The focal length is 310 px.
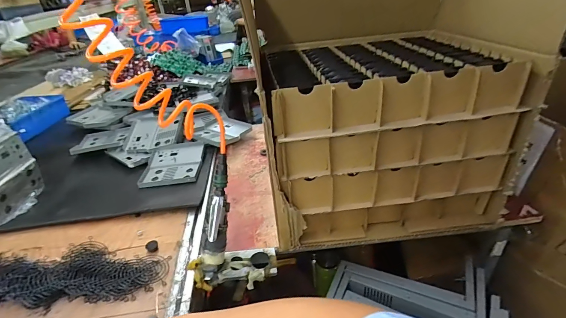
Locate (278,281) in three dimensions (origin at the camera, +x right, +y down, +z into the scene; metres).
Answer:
(-0.013, 0.360, 0.897)

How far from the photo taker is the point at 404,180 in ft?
1.805

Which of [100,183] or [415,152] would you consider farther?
[100,183]

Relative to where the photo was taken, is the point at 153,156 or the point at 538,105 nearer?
the point at 538,105

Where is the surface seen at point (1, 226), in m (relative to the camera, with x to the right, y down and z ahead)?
(-0.665, 0.159, 0.706)

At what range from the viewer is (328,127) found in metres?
0.487

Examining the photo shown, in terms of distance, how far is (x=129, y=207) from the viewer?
0.734 metres

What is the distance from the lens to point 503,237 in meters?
0.678

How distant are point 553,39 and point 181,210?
719 mm

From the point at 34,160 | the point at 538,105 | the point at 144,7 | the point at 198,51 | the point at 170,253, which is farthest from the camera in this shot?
the point at 144,7

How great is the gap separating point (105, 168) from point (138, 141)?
5.04 inches

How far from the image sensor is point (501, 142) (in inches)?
20.16

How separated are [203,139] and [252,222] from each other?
367 millimetres

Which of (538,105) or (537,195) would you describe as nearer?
(538,105)

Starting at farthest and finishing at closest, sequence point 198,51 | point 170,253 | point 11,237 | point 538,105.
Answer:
1. point 198,51
2. point 11,237
3. point 170,253
4. point 538,105

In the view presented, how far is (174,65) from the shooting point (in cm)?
147.3

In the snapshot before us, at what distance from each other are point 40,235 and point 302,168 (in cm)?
61.0

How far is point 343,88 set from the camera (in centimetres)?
46.1

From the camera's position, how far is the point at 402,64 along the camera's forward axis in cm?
53.0

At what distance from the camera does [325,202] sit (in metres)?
0.551

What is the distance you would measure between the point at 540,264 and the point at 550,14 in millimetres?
515

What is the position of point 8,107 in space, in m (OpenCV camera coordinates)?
(-1.019, -0.190, 1.113)

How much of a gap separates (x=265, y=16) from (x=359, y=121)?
0.341 metres
